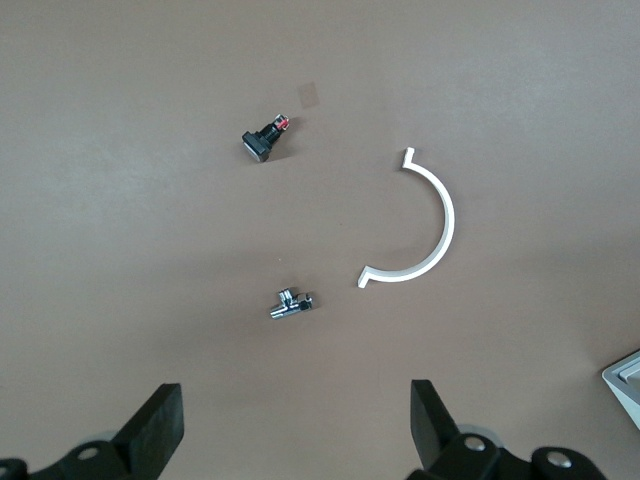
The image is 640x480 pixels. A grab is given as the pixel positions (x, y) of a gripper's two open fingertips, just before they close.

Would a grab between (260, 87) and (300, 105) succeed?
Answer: No

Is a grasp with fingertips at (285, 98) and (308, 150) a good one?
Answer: No

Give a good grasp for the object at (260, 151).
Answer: [[242, 131], [283, 148]]

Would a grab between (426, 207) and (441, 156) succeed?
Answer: Yes

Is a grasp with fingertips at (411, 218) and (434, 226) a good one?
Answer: No

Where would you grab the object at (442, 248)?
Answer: [[431, 237], [454, 245]]

